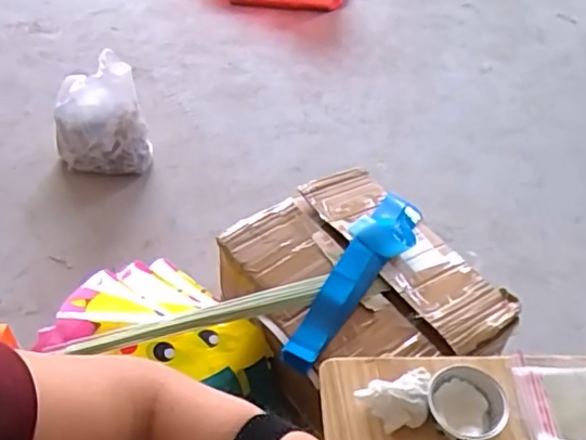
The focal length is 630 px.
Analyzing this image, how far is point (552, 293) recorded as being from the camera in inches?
60.04

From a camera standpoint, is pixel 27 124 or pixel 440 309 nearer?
pixel 440 309

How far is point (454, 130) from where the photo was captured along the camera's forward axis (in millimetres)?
1869

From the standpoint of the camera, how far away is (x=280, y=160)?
5.845 ft

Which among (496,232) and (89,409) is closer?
(89,409)

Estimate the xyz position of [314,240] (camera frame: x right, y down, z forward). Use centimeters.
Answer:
(3.7, 3.5, 108.7)

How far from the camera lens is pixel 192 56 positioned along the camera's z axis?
2162 millimetres

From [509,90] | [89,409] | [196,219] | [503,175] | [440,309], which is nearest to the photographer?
[89,409]

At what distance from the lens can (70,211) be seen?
1583mm

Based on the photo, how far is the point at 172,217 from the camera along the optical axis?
157.0cm

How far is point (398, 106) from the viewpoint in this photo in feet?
6.174

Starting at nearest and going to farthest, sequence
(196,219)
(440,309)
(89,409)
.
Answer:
(89,409) < (440,309) < (196,219)

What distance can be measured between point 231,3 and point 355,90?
765 mm

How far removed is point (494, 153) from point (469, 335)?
98.6cm

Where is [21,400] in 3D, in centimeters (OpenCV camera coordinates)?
(-11.7, 7.7, 26.5)

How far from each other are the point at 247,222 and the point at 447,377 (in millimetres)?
523

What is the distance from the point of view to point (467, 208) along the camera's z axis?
166.3 cm

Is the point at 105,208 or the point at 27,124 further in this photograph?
the point at 27,124

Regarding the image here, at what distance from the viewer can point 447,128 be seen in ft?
6.098

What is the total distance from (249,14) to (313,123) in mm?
684

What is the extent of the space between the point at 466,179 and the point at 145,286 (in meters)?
0.976

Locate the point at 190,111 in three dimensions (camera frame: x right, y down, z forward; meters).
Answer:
(-0.315, -0.333, 1.911)

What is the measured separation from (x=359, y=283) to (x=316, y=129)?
3.151 ft
